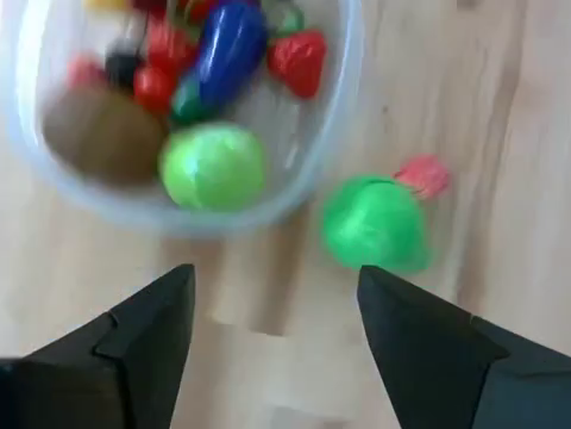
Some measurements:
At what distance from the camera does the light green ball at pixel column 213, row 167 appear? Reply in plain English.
The light green ball at pixel column 213, row 167 has a depth from the camera of 18.2 cm.

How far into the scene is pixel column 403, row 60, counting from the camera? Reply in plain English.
The distance between the camera and pixel column 403, row 60 comes out to 23.0 cm.

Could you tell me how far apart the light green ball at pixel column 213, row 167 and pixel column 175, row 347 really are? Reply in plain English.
The light green ball at pixel column 213, row 167 and pixel column 175, row 347 sit about 11.3 cm from each other.

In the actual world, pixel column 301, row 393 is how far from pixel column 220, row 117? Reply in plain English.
Straight-line distance, pixel column 301, row 393 to pixel column 220, row 117: 16.9 cm.

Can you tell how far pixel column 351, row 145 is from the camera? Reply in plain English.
The range from the camera to pixel column 351, row 145 is 22.8 cm.

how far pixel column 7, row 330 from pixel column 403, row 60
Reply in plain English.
The distance separating pixel column 7, row 330 and pixel column 403, row 60 is roughly 29.2 cm.

